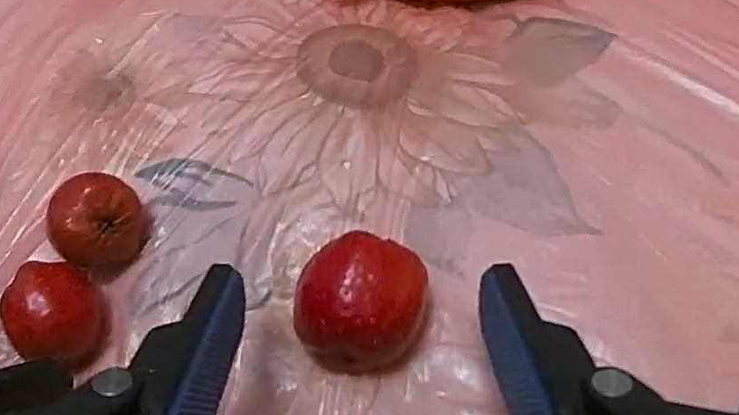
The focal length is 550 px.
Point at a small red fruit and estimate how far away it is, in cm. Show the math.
Pixel: (359, 305)
Endpoints: (298, 281), (422, 325)
Size in the image = √((422 - 298)² + (325 - 281)²) = 132 px
Actual size ≈ 3.2 cm
Depth = focal length · actual size / size in the image = 550 · 3.2 / 132 = 13.3 cm
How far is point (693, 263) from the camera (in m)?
0.143
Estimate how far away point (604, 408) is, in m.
0.069
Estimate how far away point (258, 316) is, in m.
0.147
